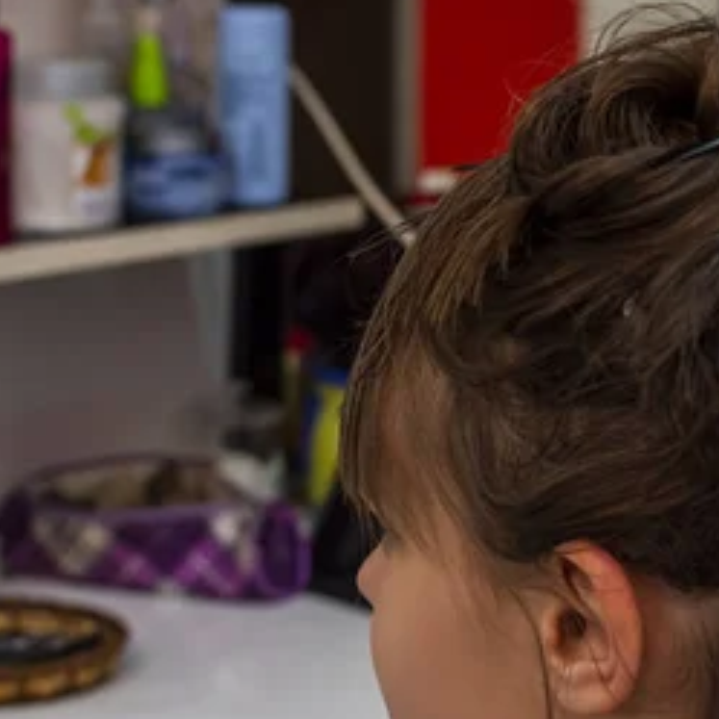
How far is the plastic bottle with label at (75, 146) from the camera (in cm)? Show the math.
Edge pixels: (66, 58), (66, 234)
Physical span ≈ 14.4 cm
Span in the image = 234 − 58 = 176 px
Focal length ≈ 2240 px
Distance = focal length × physical span ÷ span in the image = 2240 × 14.4 ÷ 176 = 183.3 cm
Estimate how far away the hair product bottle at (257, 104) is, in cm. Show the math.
Edge pixels: (252, 2), (252, 207)
Physical span ≈ 18.3 cm
Span in the image = 207 − 2 = 205 px
Distance = focal length × physical span ÷ span in the image = 2240 × 18.3 ÷ 205 = 200.0 cm
